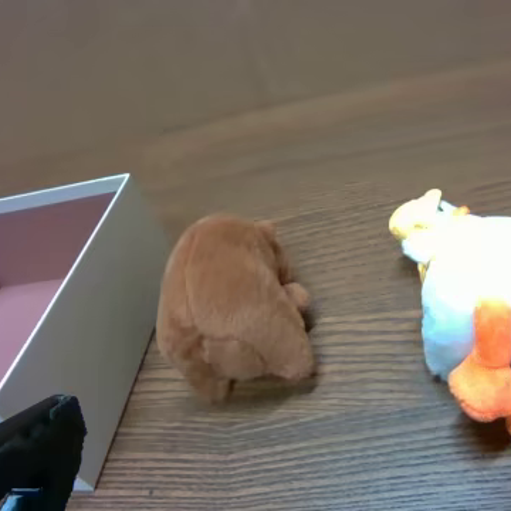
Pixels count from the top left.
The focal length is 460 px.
**Does the width of the brown plush at (234, 307) exceed 2.5 inches? True or false?**
true

**Horizontal position check: is the white duck plush at (487, 297) right or left of the brown plush at (234, 307) in the image?**
right

